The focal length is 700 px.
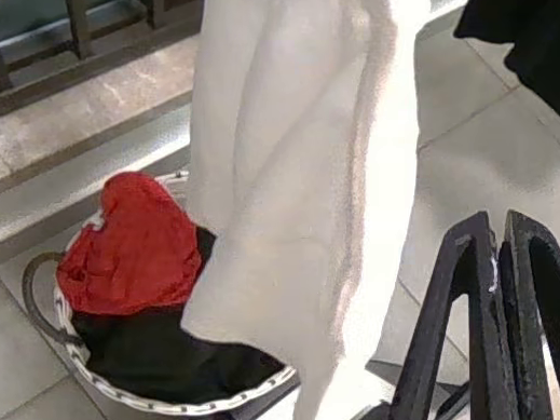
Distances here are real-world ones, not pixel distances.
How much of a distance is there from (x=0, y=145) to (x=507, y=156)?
0.97 metres

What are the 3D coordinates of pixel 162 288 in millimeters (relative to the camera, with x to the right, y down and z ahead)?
(-151, 107, 991)

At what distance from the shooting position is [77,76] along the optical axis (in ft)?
3.88

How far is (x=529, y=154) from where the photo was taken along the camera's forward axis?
1.53 m

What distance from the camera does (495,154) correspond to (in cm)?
151.7

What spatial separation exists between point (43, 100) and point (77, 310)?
14.04 inches

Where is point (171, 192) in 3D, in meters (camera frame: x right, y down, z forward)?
(-0.147, -0.022, 1.066)

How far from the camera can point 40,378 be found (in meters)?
1.23

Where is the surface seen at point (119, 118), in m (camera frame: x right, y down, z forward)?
(-0.239, -0.139, 1.190)

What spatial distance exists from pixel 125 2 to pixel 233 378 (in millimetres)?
618

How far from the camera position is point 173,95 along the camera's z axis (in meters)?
1.22

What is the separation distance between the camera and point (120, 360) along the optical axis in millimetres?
964

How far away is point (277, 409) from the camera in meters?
1.01

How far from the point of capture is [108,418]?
1215mm

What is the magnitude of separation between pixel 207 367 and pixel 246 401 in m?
0.07

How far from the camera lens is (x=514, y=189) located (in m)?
1.48
